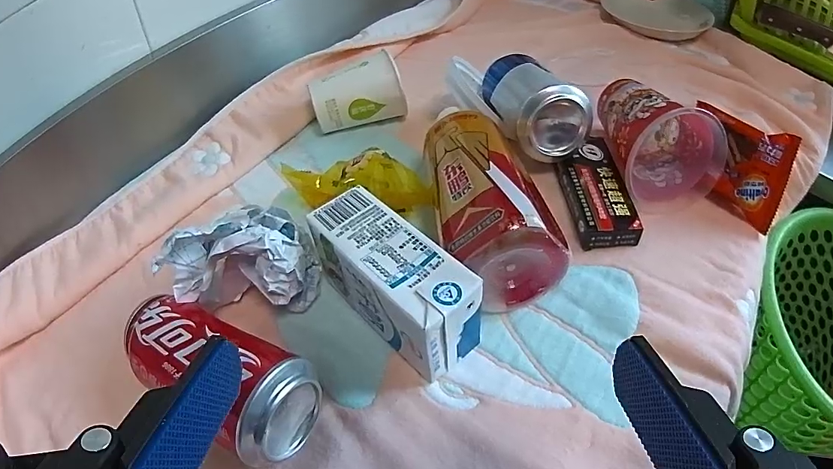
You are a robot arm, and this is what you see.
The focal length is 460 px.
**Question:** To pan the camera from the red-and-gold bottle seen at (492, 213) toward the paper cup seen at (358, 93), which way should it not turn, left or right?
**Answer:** right

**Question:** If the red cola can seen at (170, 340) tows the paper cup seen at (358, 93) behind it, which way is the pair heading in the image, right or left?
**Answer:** left

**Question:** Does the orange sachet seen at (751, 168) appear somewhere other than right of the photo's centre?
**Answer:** no

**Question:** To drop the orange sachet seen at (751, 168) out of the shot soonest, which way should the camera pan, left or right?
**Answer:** left

